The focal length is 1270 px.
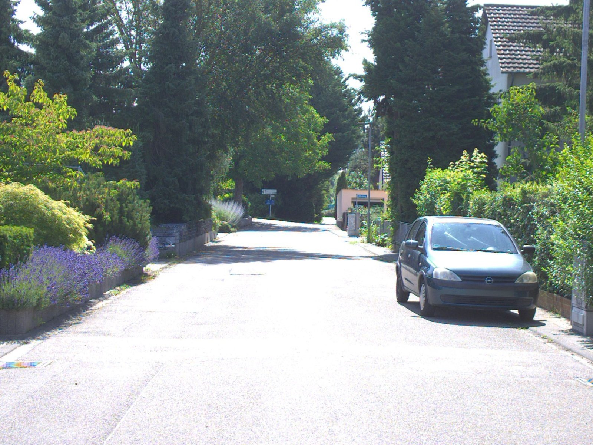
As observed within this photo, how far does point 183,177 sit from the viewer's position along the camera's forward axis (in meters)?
39.0

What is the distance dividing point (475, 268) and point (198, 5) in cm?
2471

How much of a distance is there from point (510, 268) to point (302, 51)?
28726 millimetres

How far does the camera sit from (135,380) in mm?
10871

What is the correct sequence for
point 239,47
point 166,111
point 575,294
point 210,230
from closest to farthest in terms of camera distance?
point 575,294
point 166,111
point 239,47
point 210,230

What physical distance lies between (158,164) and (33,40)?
5.47 metres

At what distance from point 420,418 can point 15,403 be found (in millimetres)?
3043

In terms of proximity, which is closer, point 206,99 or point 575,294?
point 575,294

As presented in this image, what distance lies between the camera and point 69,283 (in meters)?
15.2

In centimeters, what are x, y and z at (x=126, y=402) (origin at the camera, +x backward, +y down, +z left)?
(-969, 137, 129)

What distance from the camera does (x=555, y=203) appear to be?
20.3 metres

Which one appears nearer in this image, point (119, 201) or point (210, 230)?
point (119, 201)

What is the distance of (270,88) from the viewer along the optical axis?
4508 centimetres

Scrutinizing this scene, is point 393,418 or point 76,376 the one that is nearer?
point 393,418

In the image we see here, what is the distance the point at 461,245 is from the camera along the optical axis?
20300 millimetres

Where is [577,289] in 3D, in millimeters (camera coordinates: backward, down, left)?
(-17055, 898, -3779)

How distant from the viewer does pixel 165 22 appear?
4024 centimetres

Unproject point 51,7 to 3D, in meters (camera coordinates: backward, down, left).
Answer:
(-37.82, -6.34, 7.30)

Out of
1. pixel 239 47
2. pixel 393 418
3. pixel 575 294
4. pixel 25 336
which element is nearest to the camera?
pixel 393 418

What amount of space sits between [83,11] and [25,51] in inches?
82.7

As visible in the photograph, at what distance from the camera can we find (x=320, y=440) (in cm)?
822

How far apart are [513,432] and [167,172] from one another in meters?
31.4

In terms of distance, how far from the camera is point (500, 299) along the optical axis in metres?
17.4
